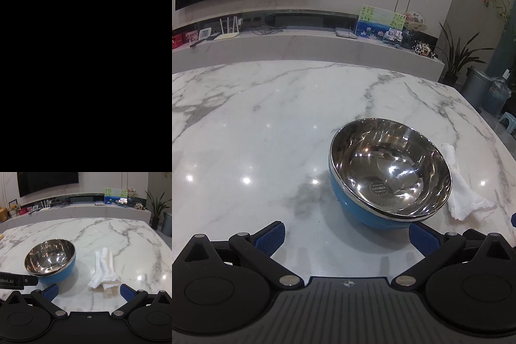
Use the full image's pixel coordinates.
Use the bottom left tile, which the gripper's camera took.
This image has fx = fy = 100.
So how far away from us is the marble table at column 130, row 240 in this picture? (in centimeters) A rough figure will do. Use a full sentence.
The distance from the camera to the marble table at column 130, row 240 is 37 cm.
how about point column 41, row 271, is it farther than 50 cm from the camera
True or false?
False.
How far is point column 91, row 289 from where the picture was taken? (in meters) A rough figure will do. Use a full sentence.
Point column 91, row 289 is at a depth of 0.22 m.
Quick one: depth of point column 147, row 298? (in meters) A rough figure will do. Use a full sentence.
Relative to the camera, point column 147, row 298 sits at a depth of 0.07 m.
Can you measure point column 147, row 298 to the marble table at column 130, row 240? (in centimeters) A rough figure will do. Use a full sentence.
Taking depth into account, point column 147, row 298 and the marble table at column 130, row 240 are 34 cm apart.
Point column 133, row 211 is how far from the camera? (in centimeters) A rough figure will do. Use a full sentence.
Point column 133, row 211 has a depth from the camera of 128 cm.
